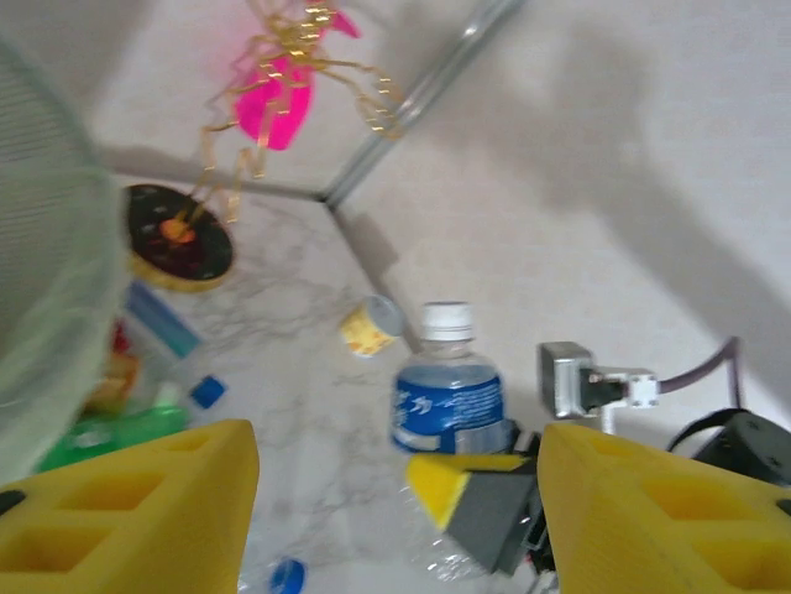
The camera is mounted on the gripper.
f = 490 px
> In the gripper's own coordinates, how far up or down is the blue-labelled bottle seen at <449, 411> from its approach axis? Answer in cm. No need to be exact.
down: 12
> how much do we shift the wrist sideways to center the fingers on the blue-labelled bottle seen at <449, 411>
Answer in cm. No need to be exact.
right: 3
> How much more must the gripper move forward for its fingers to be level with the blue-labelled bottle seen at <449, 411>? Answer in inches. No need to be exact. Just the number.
5
